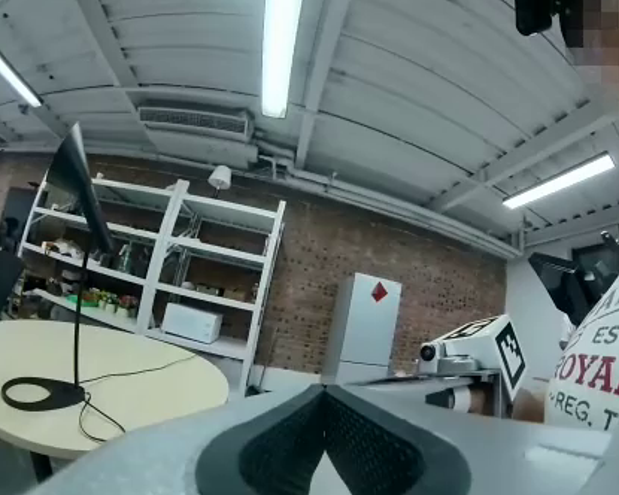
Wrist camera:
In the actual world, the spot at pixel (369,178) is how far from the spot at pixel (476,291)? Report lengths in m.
2.4 meters
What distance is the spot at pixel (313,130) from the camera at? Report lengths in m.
2.3 meters
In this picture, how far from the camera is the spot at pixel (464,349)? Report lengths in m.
0.2 meters
